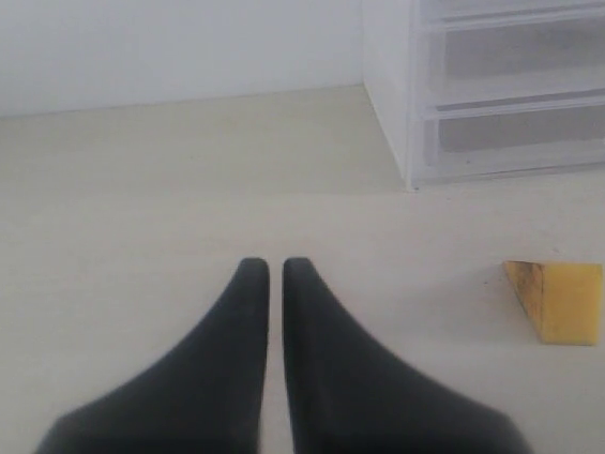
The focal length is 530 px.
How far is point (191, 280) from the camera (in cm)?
40.3
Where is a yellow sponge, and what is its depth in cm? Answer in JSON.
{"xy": [561, 293], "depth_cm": 31.1}
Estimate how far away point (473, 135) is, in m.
0.455
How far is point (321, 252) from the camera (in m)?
0.416
